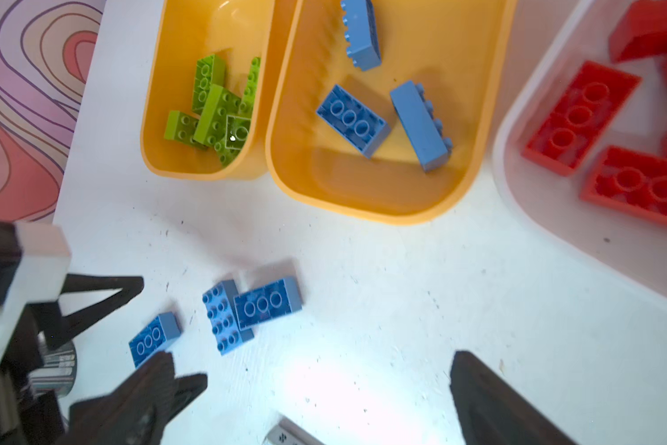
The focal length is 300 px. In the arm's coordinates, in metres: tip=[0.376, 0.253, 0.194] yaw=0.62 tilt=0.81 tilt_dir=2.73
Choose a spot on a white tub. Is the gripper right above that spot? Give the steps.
White tub: pixel (616, 255)
Where the gripper would land: (406, 301)
Error right in the image ~ 0.135 m
Error up in the image ~ 0.035 m
Image right, in the arm's axes = (cos(yaw), sin(yaw)) = (cos(0.62), sin(0.62)) = (0.814, 0.581)
Image up, in the arm's axes = (-sin(yaw), cos(yaw)) = (-0.581, 0.814)
Move = error right * image right + error up * image up = 0.135 * (0.814, 0.581) + 0.035 * (-0.581, 0.814) = (0.090, 0.107) m
Goal = tip + move = (0.376, 0.253) + (0.090, 0.107) = (0.466, 0.360) m
Distance to move = sqrt(0.090**2 + 0.107**2) = 0.140 m
Lined up (within 0.02 m)? 0.140 >= 0.02, so no
